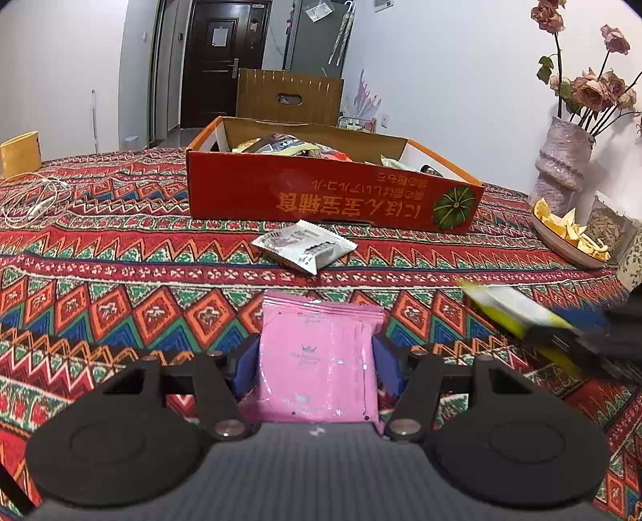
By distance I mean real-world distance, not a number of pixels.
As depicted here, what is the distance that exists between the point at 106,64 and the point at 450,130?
2569 millimetres

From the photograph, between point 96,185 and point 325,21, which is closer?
point 96,185

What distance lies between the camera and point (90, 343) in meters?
0.14

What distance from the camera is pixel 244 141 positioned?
0.44m

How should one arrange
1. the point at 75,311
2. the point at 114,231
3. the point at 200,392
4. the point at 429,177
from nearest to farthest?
the point at 200,392 → the point at 75,311 → the point at 114,231 → the point at 429,177

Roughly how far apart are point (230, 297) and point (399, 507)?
180mm

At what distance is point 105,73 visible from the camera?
158.6 cm

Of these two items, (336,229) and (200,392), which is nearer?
(200,392)

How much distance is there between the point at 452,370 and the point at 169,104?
444.5 centimetres

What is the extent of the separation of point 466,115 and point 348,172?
1063 millimetres

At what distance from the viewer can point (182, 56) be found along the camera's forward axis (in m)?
3.23

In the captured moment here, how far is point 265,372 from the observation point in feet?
0.42

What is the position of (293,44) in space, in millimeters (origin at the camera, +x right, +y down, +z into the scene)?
(-239, -2087, 2232)

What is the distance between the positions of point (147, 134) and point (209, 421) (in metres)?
3.54

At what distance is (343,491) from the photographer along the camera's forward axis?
0.135ft

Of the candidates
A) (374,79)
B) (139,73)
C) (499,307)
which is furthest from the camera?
(139,73)

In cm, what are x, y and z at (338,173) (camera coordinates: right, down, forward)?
(1.8, -8.8, 27.2)

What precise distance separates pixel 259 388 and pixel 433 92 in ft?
4.93

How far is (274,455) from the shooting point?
5.0 cm

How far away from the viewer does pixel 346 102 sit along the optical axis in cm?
238.4

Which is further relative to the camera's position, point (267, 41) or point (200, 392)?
point (267, 41)

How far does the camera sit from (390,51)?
1543mm

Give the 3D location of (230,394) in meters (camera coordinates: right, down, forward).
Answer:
(-0.024, 0.035, 0.075)
